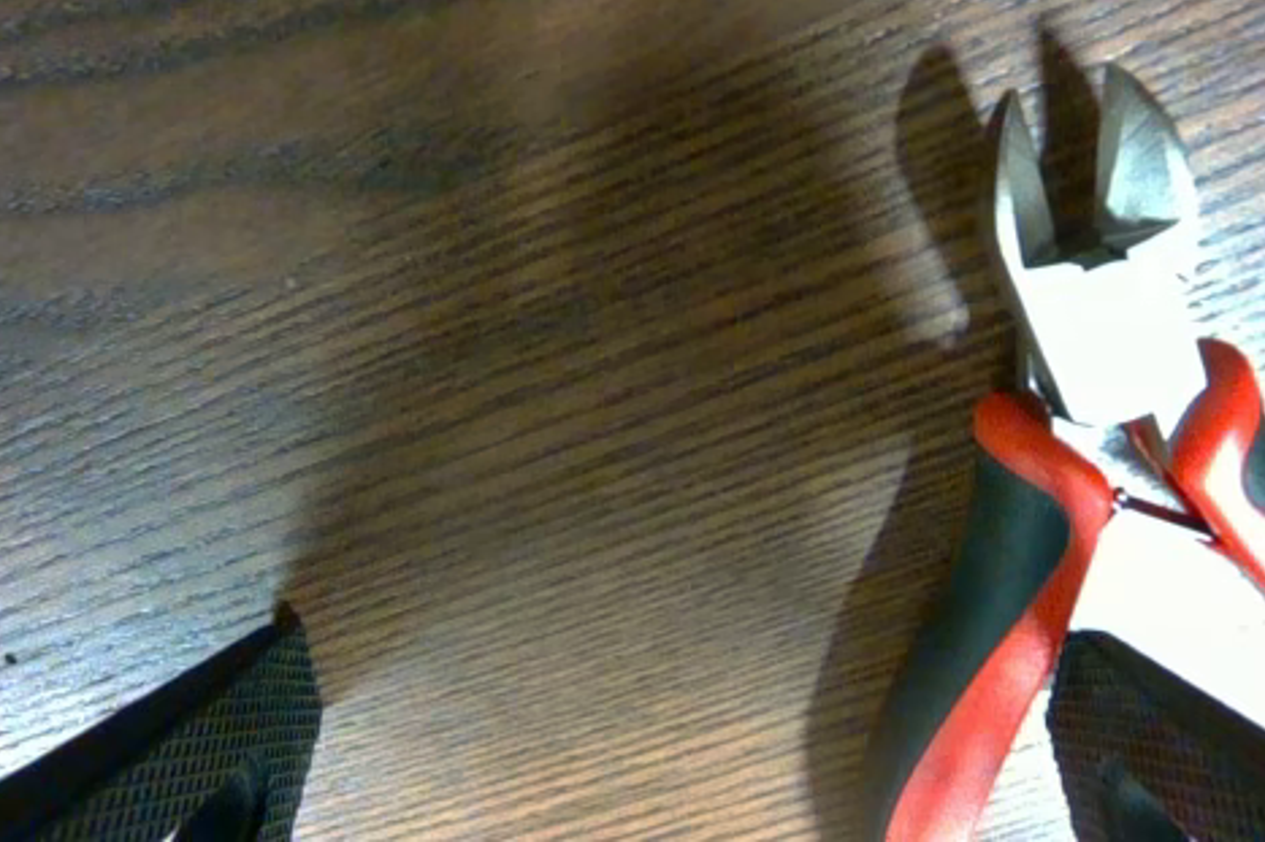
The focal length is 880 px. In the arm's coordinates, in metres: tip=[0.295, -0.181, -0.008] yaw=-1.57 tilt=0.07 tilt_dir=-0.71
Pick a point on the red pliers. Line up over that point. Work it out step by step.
Red pliers: pixel (1120, 369)
Spot straight below the gripper: (679, 652)
Offset right in the picture ≈ 0.036 m
Offset up in the picture ≈ 0.039 m
Picture right, in the arm's axes = (cos(yaw), sin(yaw)) = (cos(-1.57), sin(-1.57)) = (0.001, -1.000)
Picture up, in the arm's axes = (-sin(yaw), cos(yaw)) = (1.000, 0.001)
Move = offset right · picture right + offset up · picture up = 0.036 · (0.001, -1.000) + 0.039 · (1.000, 0.001) = (0.039, -0.036) m
New position = tip + move = (0.295, -0.181) + (0.039, -0.036) = (0.334, -0.217) m
Distance to move = √(0.039² + (-0.036)²) = 0.053 m
Lined up before the move (within 0.02 m)? 0.053 ≥ 0.02, so no
